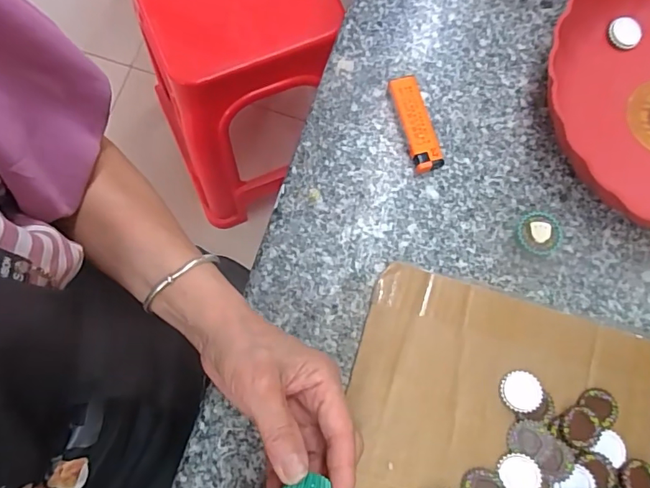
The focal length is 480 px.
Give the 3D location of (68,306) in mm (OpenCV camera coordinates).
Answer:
(-151, 37, 281)

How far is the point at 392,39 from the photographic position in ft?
1.363

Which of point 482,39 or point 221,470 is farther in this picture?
point 482,39

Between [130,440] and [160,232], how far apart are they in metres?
0.176

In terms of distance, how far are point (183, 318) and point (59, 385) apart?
80 mm

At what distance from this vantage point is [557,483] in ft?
1.045

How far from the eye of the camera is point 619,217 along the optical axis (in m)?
0.382

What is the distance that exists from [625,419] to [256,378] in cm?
26.8

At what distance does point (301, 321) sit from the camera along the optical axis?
0.356 m

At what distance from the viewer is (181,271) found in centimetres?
31.7

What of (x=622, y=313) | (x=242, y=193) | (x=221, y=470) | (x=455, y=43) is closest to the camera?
(x=221, y=470)

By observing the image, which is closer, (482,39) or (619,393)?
(619,393)

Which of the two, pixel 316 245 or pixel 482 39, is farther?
pixel 482 39

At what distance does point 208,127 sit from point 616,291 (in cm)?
63.9

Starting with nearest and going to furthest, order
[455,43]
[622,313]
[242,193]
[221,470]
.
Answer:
[221,470], [622,313], [455,43], [242,193]

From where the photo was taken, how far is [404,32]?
0.417m

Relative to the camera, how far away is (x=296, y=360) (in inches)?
11.38

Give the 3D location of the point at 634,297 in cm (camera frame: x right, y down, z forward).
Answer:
(24.0, 4.2, 36.9)

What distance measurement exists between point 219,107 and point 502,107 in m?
0.489

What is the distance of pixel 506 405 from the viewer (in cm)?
33.5

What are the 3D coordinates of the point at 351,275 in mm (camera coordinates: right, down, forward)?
(20, 24, 366)

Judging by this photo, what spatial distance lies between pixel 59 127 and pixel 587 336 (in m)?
0.382

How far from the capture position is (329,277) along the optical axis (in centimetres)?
36.5
